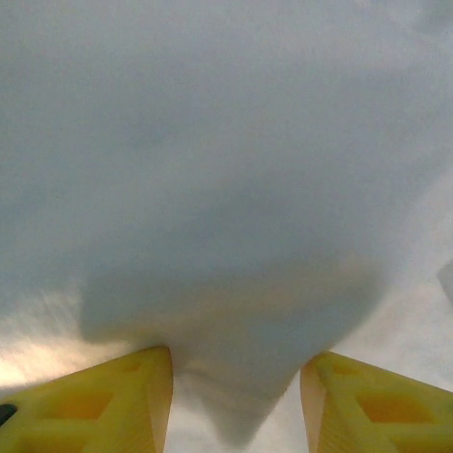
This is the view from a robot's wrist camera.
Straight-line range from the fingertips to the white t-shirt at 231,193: 0.047 m.
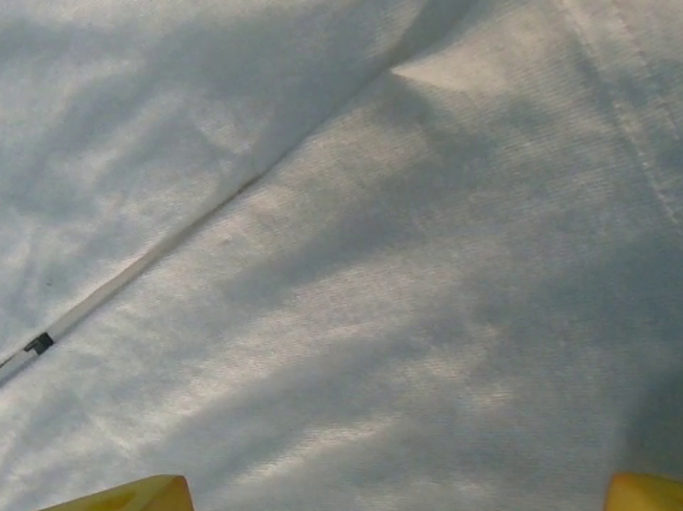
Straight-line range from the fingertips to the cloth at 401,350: 0.038 m.
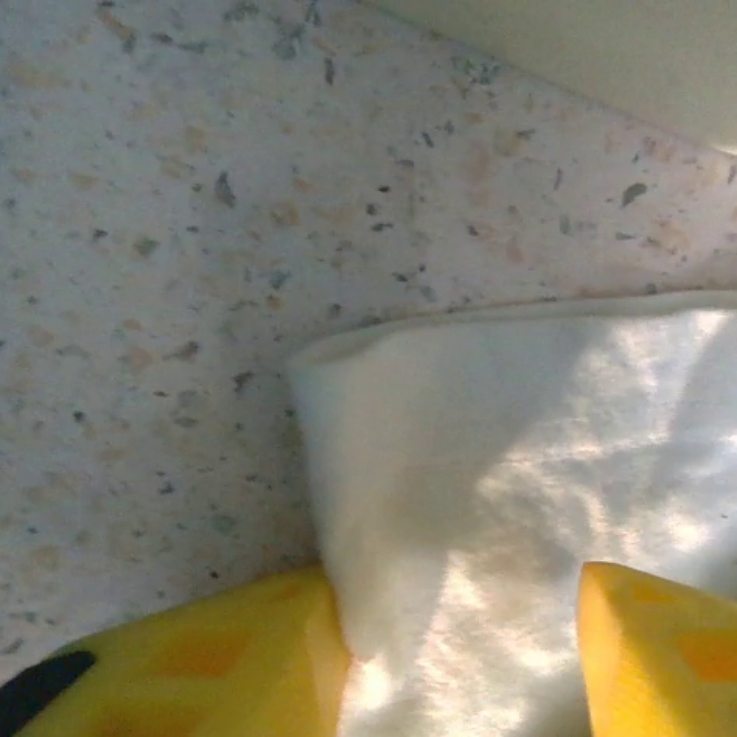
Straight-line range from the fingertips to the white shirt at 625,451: 0.035 m.
